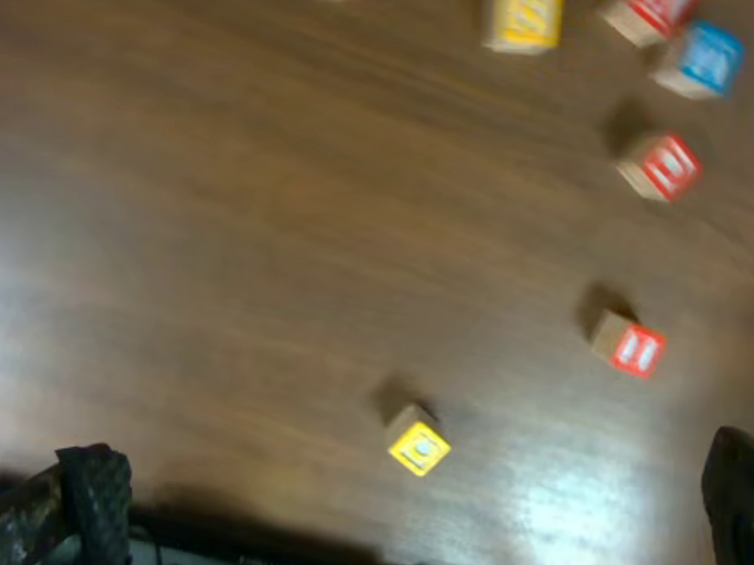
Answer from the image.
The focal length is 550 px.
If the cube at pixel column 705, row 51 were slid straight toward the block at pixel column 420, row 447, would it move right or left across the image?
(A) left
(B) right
A
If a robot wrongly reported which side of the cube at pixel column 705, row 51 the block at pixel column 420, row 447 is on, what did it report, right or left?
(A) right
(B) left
A
